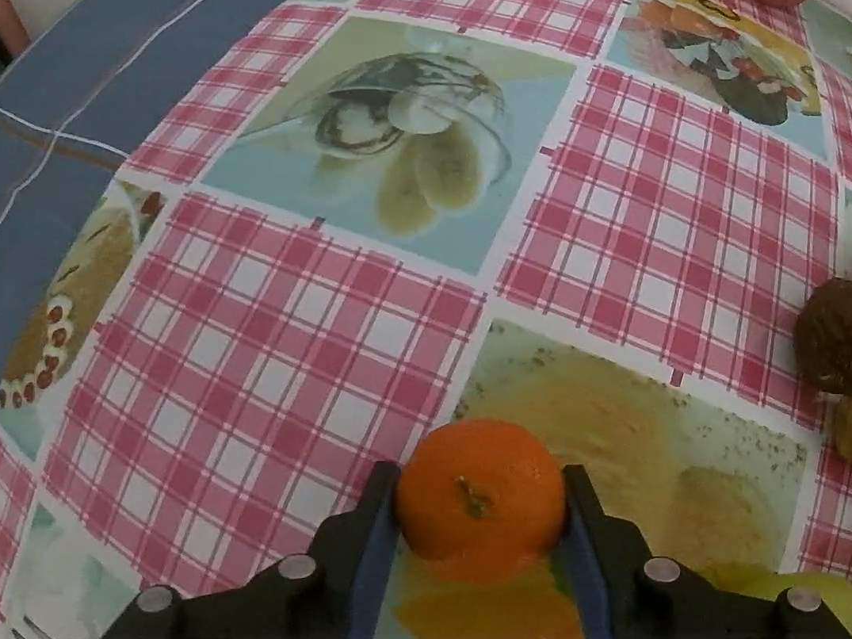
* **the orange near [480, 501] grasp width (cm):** 3.6
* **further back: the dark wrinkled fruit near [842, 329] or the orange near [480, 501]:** dark wrinkled fruit
